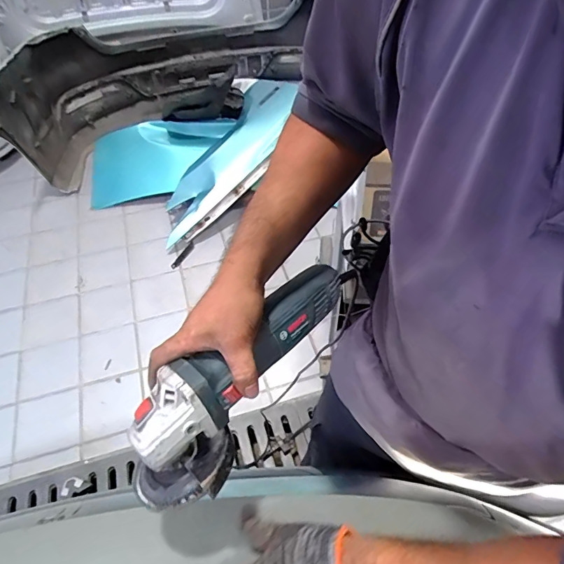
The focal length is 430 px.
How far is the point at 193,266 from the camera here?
73.54 inches

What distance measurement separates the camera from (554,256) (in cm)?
22.3

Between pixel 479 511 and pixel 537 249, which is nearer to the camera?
pixel 537 249

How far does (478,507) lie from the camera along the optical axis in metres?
0.51

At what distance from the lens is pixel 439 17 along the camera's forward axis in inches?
8.69

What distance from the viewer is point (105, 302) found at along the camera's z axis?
1.78 m

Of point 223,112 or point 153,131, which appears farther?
point 223,112

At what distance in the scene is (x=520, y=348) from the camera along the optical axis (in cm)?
28.6

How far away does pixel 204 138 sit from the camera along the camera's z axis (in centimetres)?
217.6

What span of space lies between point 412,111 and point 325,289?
240mm

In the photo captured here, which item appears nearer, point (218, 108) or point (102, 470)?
point (102, 470)

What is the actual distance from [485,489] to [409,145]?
462 millimetres

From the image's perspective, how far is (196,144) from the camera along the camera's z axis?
2156mm

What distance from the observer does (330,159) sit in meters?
0.43

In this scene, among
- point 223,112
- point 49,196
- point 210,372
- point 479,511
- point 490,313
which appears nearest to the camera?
point 490,313

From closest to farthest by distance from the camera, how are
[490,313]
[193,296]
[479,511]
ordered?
[490,313] < [479,511] < [193,296]

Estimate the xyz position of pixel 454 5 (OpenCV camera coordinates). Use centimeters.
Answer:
(8.6, -13.8, 21.1)

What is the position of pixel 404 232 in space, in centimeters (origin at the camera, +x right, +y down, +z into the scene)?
(9.0, -3.6, 31.0)

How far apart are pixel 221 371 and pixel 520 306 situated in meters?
0.26

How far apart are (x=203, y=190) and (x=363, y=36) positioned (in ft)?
5.28

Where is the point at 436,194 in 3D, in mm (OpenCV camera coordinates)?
(97, -55, 266)

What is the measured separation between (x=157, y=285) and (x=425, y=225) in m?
1.62

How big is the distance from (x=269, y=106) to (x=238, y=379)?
1.91m
